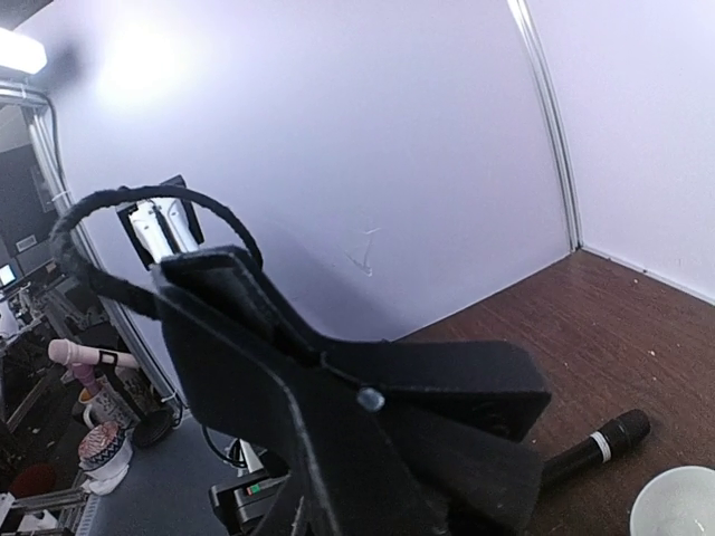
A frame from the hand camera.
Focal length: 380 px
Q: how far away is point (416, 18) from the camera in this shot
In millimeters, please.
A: Depth: 637 mm.
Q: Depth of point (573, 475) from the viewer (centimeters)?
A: Roughly 33.5 cm from the viewpoint.
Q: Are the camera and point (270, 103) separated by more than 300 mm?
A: yes
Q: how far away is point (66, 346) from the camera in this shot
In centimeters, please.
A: Maybe 53.5 cm.
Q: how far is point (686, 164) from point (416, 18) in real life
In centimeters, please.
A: Estimated: 57.2 cm.
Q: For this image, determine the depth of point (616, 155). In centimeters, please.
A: Around 62.2 cm.
